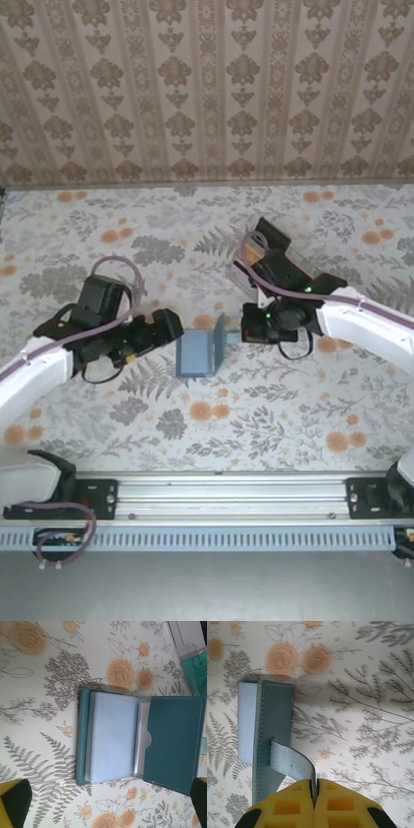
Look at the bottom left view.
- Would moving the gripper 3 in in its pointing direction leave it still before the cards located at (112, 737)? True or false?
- true
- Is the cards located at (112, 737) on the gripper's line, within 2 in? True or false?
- true
